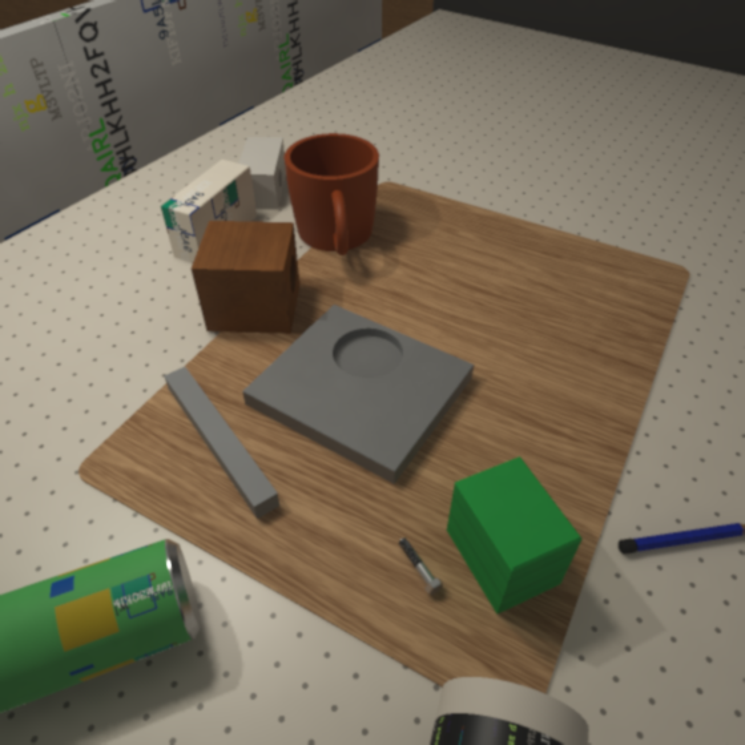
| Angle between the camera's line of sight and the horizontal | 46° |
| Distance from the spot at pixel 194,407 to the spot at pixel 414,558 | 18.0 cm |
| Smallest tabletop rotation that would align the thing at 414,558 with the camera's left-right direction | 59° |
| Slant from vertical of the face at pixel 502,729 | 78° |
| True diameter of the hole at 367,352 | 5.2 cm |
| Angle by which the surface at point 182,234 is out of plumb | 0° |
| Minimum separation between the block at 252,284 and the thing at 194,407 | 5.3 cm |
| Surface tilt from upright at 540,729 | 76° |
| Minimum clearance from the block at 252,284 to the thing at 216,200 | 3.3 cm |
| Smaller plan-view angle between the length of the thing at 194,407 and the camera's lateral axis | 54° |
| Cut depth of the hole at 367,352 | 0.8 cm |
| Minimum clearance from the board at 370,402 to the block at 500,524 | 4.5 cm |
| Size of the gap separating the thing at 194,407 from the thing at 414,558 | 7.8 cm |
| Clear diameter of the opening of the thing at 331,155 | 7.2 cm |
